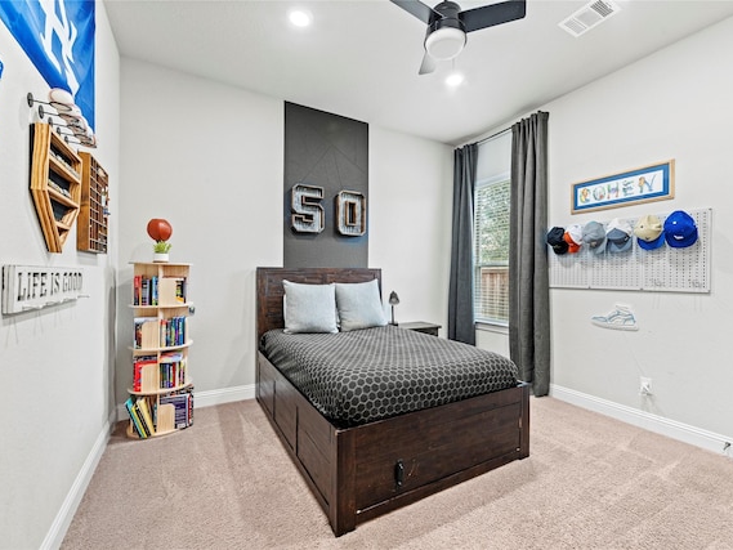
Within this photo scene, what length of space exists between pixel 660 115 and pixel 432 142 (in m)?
2.37

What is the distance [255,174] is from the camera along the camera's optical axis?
3.35 meters

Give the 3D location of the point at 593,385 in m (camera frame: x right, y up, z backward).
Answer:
(1.97, -0.96, -2.96)

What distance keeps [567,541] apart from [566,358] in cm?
201

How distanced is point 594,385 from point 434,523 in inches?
84.2

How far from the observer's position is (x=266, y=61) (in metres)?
2.82

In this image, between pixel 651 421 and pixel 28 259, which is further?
pixel 651 421

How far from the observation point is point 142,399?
2.48 metres

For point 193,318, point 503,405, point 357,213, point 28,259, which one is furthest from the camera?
point 357,213

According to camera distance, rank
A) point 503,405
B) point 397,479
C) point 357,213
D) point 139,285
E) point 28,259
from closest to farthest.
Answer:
point 28,259 < point 397,479 < point 503,405 < point 139,285 < point 357,213

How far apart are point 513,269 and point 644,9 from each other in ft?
7.27

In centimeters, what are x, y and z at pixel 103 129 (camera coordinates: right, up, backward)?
(-168, 94, -232)

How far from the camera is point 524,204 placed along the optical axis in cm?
344

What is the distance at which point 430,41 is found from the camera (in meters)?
1.96

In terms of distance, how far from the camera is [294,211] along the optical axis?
11.4 ft

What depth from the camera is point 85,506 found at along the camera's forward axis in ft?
5.77

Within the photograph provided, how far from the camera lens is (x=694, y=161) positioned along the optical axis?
2.36 meters

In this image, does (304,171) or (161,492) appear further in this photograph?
(304,171)

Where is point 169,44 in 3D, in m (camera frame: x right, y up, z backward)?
(-1.47, 1.72, -2.67)

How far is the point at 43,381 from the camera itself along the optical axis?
1386 millimetres

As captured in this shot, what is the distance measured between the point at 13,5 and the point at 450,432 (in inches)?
96.2

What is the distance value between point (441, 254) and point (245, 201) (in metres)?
2.47

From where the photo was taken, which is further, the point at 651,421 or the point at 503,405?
the point at 651,421
